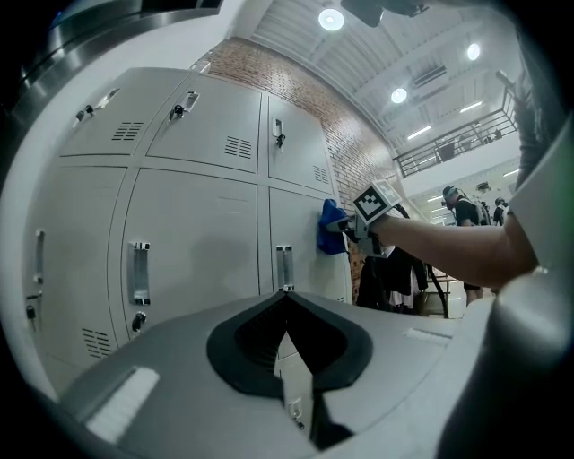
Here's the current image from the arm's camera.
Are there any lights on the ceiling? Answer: Yes, several are lit.
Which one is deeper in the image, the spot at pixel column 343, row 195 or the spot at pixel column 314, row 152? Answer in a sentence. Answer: The spot at pixel column 343, row 195 is deeper.
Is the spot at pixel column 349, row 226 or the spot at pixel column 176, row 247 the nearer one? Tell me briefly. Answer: Closer: the spot at pixel column 176, row 247
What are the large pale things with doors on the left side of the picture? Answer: They are metal lockers with handles and locks.
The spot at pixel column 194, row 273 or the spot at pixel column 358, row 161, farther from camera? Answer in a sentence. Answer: I'd go with the spot at pixel column 358, row 161.
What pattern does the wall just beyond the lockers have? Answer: A brick pattern.
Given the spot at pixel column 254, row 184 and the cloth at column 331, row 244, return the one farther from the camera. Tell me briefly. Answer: Looks like the cloth at column 331, row 244.
